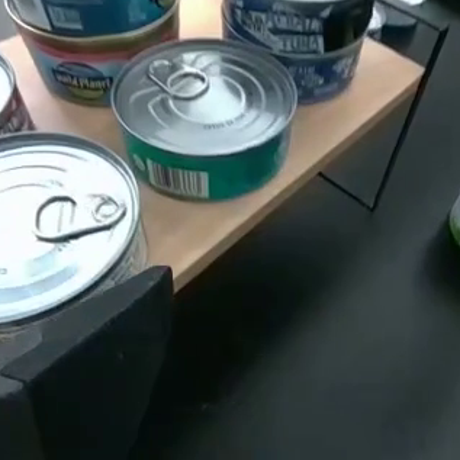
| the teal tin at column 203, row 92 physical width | 0.08 m |
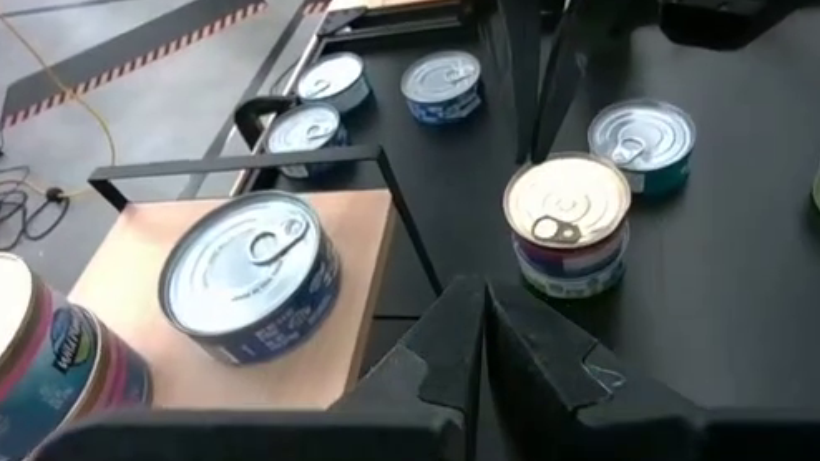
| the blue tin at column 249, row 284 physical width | 0.08 m |
